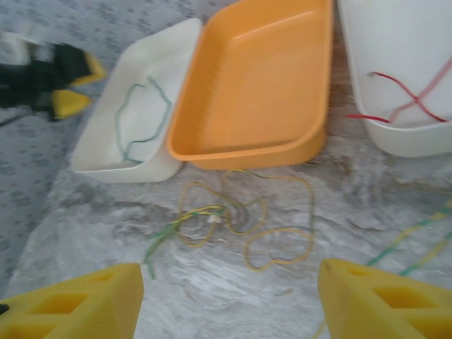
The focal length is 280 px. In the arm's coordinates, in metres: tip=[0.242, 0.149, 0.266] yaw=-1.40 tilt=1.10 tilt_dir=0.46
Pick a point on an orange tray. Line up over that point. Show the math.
Orange tray: pixel (251, 107)
Where the gripper would land: (354, 322)
Error right in the picture ≈ -0.083 m
Error up in the picture ≈ 0.331 m
Picture right, in the arm's axes = (cos(yaw), sin(yaw)) = (cos(-1.40), sin(-1.40)) = (0.170, -0.985)
Picture up, in the arm's axes = (-sin(yaw), cos(yaw)) = (0.985, 0.170)
Move = error right × picture right + error up × picture up = -0.083 × (0.170, -0.985) + 0.331 × (0.985, 0.170) = (0.312, 0.138) m
Target = tip + move = (0.242, 0.149) + (0.312, 0.138) = (0.554, 0.287) m
Length of the move = √(0.312² + 0.138²) = 0.341 m
Lined up before the move (within 0.02 m)? 0.341 ≥ 0.02, so no
